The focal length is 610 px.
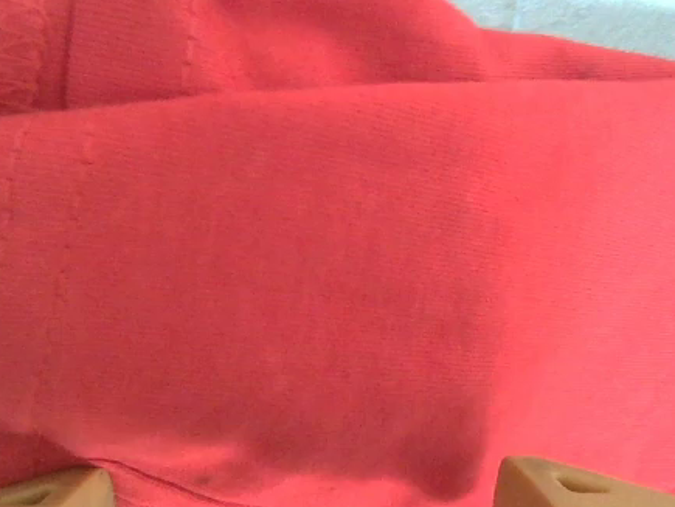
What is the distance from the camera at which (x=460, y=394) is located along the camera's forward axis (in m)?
0.10

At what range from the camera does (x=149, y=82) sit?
0.253 ft

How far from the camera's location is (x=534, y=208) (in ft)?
0.32

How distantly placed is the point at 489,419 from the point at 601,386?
25mm

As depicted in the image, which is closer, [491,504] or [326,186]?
[326,186]

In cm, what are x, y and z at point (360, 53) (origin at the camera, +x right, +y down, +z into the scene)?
(0.3, -3.0, 9.1)

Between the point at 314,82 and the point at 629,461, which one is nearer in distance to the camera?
the point at 314,82

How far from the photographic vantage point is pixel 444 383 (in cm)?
9.4

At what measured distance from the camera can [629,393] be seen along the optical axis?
0.11 metres

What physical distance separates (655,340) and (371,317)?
2.35 inches

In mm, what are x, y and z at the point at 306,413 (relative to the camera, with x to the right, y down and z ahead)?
(-5, 23, 86)

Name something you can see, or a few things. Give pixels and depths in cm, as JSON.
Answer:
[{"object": "shirt", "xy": [315, 208], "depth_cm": 8.2}]

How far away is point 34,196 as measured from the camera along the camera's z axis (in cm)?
7.0

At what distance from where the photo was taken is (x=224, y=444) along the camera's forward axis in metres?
0.08

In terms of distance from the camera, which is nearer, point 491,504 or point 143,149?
point 143,149

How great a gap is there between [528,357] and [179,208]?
0.06 metres

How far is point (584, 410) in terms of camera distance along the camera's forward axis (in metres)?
0.11
